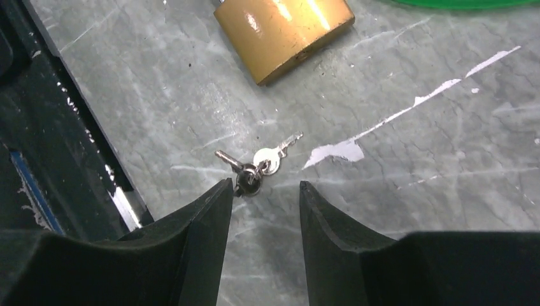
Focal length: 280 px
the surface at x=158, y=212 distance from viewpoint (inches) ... 7
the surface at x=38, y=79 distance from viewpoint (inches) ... 7
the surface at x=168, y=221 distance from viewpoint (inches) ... 3
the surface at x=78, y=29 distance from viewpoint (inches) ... 7
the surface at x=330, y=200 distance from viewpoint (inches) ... 6
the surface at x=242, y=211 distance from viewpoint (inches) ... 6
